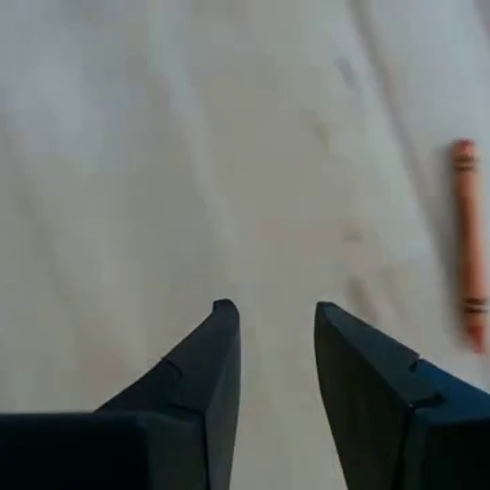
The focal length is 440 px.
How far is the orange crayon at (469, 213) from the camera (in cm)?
18.9
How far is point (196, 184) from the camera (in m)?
0.174
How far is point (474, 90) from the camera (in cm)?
19.8
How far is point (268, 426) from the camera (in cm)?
16.7
